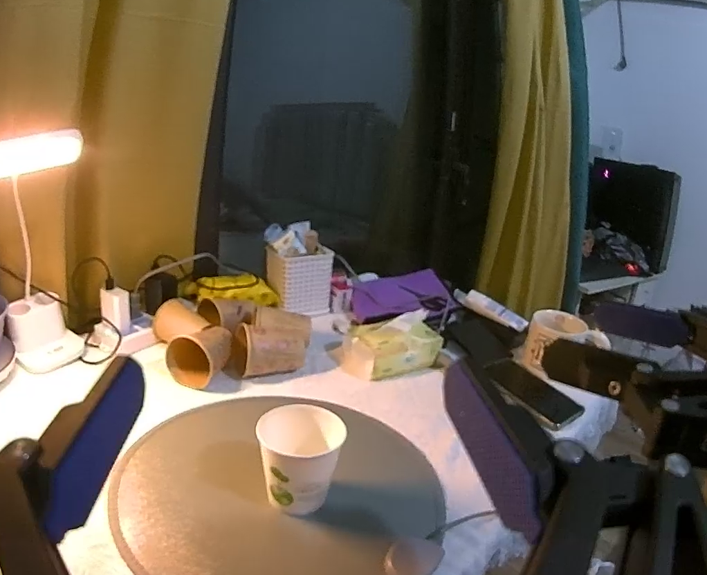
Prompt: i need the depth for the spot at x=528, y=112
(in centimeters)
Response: Its depth is about 115.0 centimetres.

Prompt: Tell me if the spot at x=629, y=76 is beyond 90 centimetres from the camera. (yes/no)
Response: Yes

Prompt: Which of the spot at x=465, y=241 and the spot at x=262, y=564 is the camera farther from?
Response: It would be the spot at x=465, y=241.

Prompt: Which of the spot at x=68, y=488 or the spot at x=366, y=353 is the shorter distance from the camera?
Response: I'd say the spot at x=68, y=488.

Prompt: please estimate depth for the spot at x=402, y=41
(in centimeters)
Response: It's 115.8 centimetres away.

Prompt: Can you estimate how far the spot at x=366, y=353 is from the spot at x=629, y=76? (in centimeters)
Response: It comes to 210.7 centimetres.

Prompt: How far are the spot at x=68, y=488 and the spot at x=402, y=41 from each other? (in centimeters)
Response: approx 137.2 centimetres

